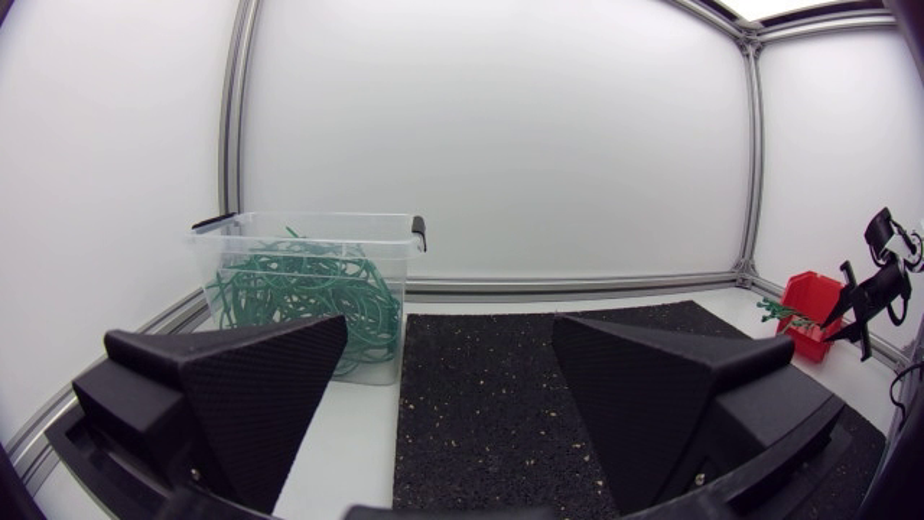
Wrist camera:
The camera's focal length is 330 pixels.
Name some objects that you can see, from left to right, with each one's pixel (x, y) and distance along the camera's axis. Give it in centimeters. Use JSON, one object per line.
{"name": "clear plastic bin", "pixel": [256, 267], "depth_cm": 29.8}
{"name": "green cable", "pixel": [280, 280], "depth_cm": 30.2}
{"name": "black speckled rubber mat", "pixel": [488, 418], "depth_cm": 28.6}

